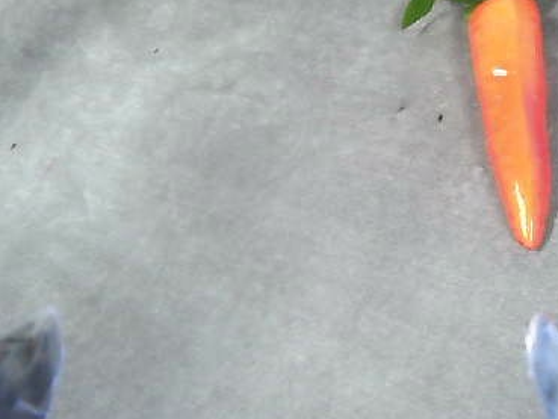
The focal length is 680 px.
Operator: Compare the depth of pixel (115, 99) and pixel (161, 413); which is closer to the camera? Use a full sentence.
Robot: Checking pixel (115, 99) against pixel (161, 413), the one with less depth is pixel (161, 413).
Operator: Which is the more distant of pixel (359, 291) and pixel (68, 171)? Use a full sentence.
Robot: Out of pixel (359, 291) and pixel (68, 171), the one further from the camera is pixel (68, 171).
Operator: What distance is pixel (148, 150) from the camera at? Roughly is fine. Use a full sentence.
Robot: The distance from the camera to pixel (148, 150) is 0.44 m.
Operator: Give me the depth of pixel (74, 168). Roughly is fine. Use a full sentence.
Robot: Pixel (74, 168) lies at roughly 0.46 m from the camera.
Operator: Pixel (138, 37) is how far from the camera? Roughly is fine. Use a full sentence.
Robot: The camera sees pixel (138, 37) at a depth of 0.50 m.
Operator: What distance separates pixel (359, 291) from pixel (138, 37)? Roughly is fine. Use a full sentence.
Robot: The segment joining pixel (359, 291) and pixel (138, 37) has a length of 0.26 m.
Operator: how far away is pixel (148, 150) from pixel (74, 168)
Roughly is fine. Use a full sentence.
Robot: The distance separating pixel (74, 168) and pixel (148, 150) is roughly 0.05 m.
